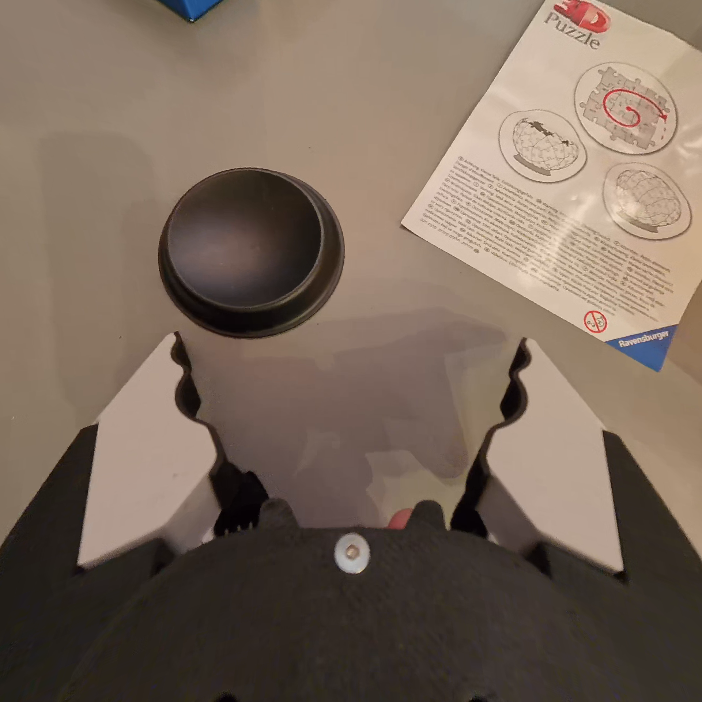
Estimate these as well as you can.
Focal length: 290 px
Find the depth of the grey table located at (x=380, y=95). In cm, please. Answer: The camera is 17.1cm from the grey table located at (x=380, y=95).
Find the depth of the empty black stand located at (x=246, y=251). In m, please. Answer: Looks like 0.137m.
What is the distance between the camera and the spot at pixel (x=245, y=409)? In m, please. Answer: I'd estimate 0.136m.
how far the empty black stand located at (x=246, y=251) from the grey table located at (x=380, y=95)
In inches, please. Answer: roughly 4.9in
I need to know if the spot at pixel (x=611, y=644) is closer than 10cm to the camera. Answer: yes
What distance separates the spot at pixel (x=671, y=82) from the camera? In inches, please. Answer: Roughly 7.1in from the viewpoint.
